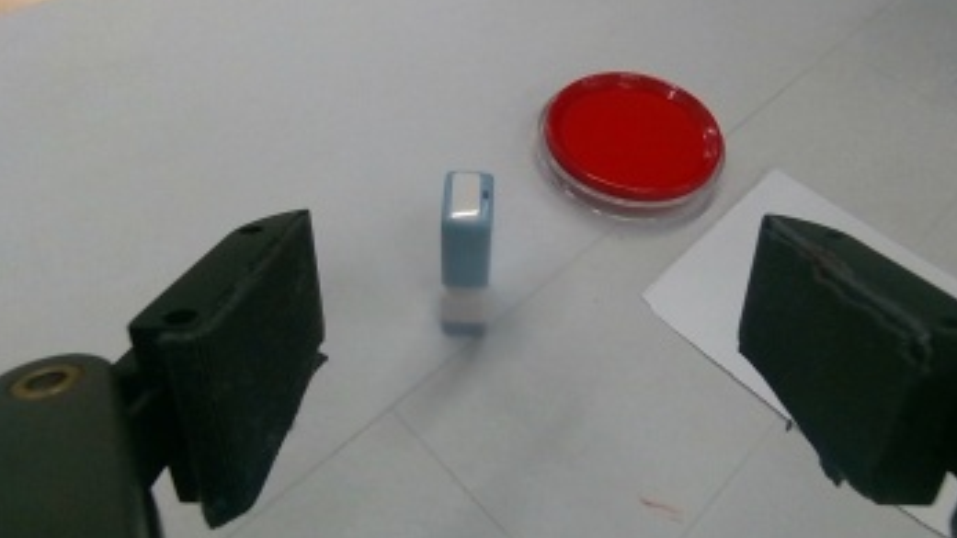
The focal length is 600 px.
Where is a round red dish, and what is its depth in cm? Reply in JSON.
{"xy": [632, 139], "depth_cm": 25.4}
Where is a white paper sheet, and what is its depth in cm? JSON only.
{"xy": [718, 291], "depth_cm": 22.9}
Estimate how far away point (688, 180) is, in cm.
23.9
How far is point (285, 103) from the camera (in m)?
0.27
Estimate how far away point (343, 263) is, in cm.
22.7
